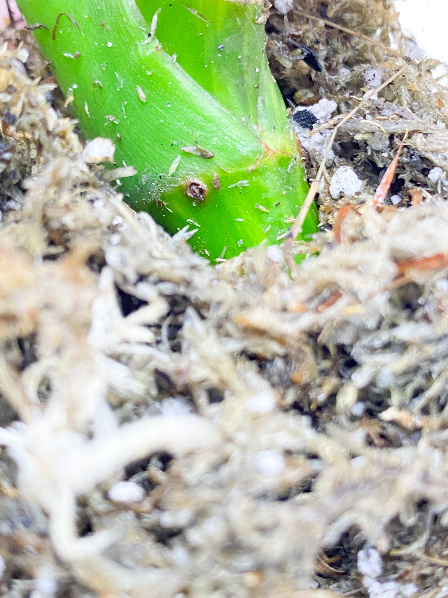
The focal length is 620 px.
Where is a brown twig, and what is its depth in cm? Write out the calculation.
Pixel: (320, 170)
Edge pixels: (285, 259), (407, 64)
Apparent span = √((407 - 285)² + (259 - 64)²) = 230 px
True span ≈ 2.6 cm
Distance = focal length · true span / apparent span = 620 · 2.6 / 230 = 7.0 cm
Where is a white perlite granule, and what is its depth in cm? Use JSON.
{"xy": [127, 492], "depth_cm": 5.4}
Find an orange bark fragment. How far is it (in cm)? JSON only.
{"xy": [388, 176], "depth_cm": 7.4}
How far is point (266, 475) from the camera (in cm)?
5.2
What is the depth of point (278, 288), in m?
0.058
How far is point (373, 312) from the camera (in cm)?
5.6
